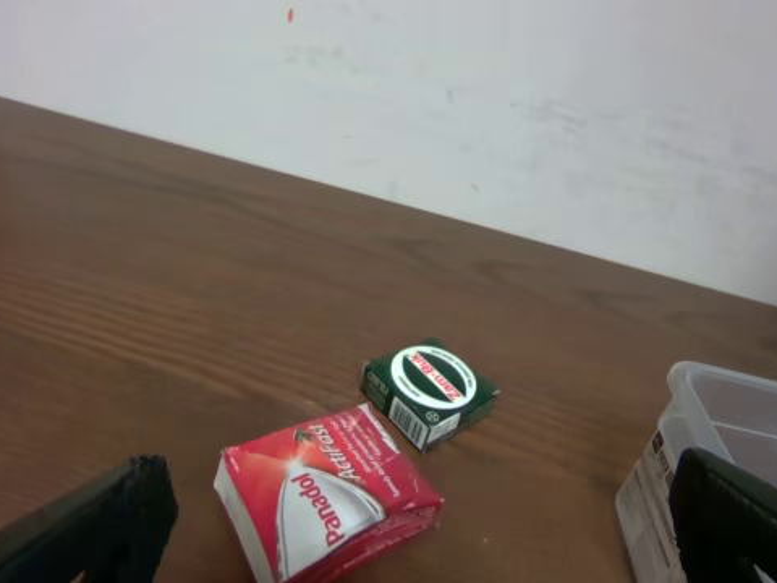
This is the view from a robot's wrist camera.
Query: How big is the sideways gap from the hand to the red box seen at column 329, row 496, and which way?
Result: 3.7 cm to the left or so.
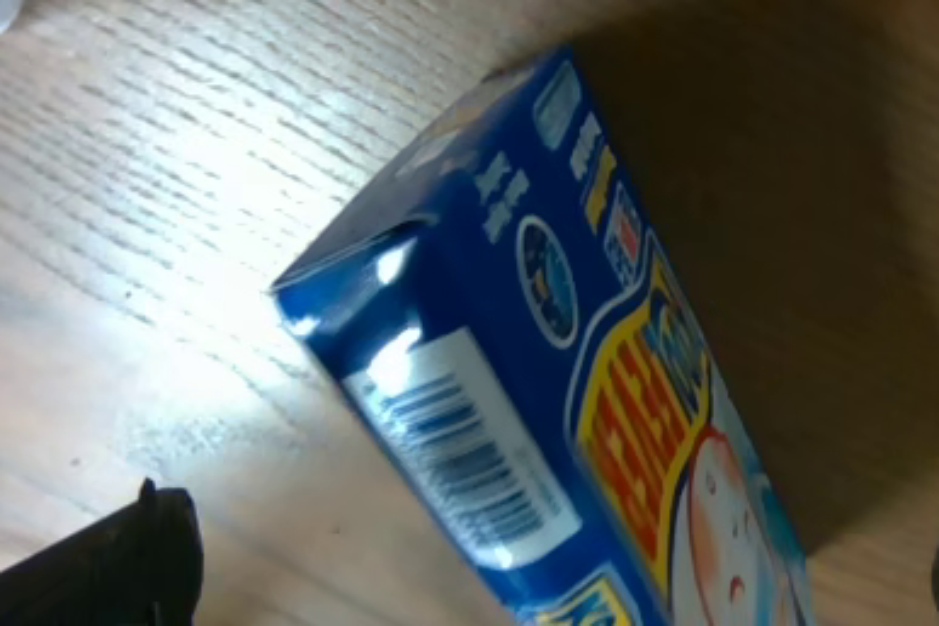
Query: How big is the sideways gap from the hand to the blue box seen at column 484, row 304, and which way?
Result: 1.0 cm to the left or so.
